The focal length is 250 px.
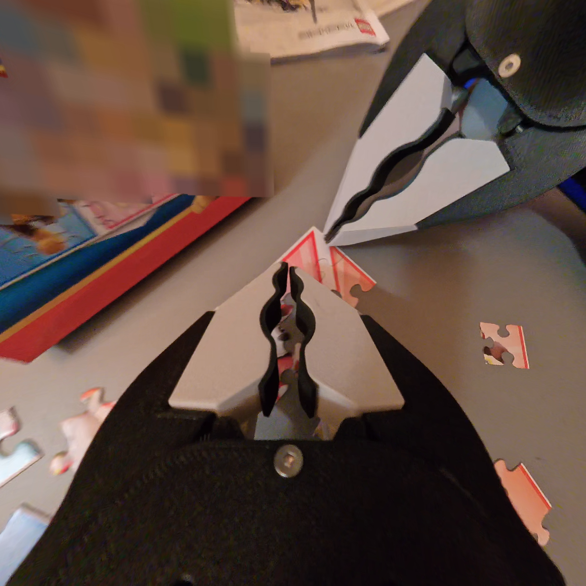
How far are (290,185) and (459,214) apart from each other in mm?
129

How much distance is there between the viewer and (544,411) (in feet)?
0.61

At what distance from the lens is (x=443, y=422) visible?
61mm

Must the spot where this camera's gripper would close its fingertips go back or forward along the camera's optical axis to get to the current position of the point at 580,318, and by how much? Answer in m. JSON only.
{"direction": "forward", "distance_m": 0.063}

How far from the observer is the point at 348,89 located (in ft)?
0.78

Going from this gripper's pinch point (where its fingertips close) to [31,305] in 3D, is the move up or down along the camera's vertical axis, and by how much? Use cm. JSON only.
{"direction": "down", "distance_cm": 2.0}

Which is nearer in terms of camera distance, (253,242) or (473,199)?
(473,199)

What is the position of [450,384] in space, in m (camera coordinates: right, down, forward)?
(0.116, 0.067, 0.181)

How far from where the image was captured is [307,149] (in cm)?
21.3

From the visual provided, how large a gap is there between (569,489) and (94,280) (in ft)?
1.11

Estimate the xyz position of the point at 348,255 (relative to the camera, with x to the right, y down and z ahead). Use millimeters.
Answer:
(44, -30, 194)

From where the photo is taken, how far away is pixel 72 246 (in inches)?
4.41

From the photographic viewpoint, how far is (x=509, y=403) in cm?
18.4

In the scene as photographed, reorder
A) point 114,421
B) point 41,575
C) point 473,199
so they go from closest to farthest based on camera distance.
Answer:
point 41,575 → point 114,421 → point 473,199

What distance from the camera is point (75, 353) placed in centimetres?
14.7

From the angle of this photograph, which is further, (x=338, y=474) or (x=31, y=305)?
(x=31, y=305)

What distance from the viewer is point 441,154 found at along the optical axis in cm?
11.1

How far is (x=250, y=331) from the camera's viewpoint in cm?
8.8

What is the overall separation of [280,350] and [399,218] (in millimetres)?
108

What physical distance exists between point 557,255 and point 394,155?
8.79 inches

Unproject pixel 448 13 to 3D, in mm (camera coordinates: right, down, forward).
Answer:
(62, -111, 98)

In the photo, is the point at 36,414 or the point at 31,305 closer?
the point at 31,305

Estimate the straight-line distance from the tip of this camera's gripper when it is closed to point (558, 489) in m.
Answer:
0.24

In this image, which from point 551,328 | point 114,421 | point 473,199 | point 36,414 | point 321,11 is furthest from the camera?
point 321,11

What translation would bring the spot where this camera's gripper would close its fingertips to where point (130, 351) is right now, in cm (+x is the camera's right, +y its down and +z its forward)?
(-10.0, 5.1, -0.1)

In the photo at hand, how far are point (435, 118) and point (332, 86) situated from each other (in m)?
0.18
